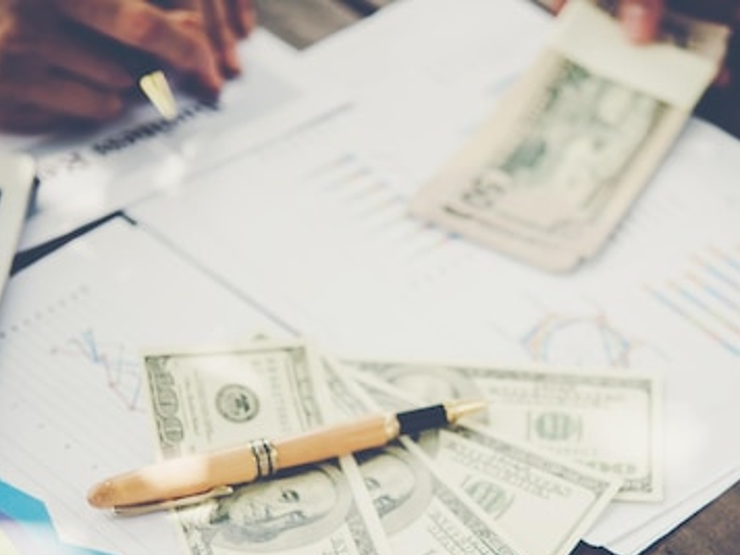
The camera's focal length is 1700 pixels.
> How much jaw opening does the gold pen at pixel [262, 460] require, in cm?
About 1.4cm.
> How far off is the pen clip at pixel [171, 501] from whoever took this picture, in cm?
60.8cm, roughly.
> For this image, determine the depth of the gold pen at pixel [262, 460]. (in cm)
Close to 61.4cm.
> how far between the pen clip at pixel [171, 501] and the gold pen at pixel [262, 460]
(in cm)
Looks like 3.6cm.
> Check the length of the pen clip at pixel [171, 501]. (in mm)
It's about 43mm long.
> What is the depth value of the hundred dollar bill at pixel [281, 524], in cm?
About 61.2cm from the camera.
